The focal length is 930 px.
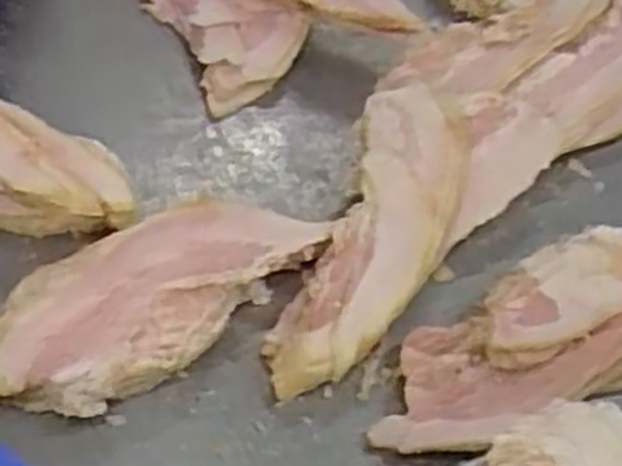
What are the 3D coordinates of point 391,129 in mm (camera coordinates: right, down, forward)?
(44, -58, 569)

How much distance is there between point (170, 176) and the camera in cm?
57.9

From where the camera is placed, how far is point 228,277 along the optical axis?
500 mm

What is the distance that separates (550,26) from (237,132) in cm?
22.0

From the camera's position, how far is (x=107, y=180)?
0.520 metres

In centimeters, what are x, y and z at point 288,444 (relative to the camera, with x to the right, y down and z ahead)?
(-1.2, 11.0, 48.4)

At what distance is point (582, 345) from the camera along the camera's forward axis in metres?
0.501

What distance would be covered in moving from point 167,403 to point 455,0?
366 millimetres

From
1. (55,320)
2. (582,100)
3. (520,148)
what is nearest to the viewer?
(55,320)

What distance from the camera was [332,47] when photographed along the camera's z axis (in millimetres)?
658

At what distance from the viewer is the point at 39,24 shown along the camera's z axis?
2.110 feet

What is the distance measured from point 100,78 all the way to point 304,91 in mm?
135

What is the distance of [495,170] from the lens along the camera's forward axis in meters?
0.574

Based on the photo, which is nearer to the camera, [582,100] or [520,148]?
[520,148]

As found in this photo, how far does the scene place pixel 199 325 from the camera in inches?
18.95

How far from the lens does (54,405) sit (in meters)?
0.446

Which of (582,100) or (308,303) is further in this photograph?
(582,100)

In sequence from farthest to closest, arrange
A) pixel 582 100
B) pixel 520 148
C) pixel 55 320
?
1. pixel 582 100
2. pixel 520 148
3. pixel 55 320

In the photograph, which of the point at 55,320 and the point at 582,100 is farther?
the point at 582,100

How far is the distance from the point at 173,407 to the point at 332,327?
9.3 cm

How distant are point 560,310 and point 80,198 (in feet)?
0.848

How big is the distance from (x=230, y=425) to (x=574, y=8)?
0.383 metres

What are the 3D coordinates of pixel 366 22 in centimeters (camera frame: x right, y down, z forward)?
(3.1, -13.0, 62.7)
